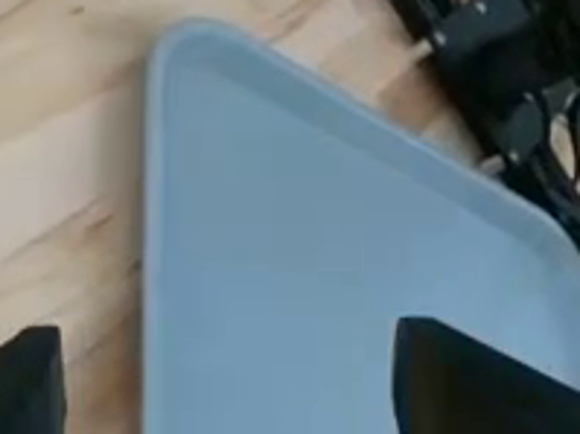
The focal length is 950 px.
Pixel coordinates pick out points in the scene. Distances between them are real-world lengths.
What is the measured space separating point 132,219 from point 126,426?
10.4cm

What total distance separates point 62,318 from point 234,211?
0.142m

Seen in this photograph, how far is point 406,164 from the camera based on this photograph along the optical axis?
673 mm

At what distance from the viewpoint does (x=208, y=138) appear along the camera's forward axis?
53.1 cm

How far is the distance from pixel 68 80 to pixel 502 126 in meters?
0.422

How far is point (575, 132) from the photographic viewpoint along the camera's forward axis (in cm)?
84.9

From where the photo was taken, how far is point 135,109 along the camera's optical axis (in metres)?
0.496

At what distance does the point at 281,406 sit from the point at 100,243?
129mm

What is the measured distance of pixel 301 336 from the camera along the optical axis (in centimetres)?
52.4

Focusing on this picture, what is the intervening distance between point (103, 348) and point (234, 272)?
0.104 metres

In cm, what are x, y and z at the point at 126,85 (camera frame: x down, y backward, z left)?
(-7.0, -49.9, 8.9)

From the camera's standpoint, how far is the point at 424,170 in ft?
2.245

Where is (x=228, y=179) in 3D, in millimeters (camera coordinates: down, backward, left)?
(-21, -530, 36)

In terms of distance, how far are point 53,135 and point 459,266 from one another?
1.122 feet

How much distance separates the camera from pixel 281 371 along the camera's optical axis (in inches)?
19.68

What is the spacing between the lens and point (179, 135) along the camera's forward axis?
510 mm

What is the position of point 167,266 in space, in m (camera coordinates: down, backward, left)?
(0.025, -0.466, 0.062)

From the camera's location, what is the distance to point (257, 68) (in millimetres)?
569
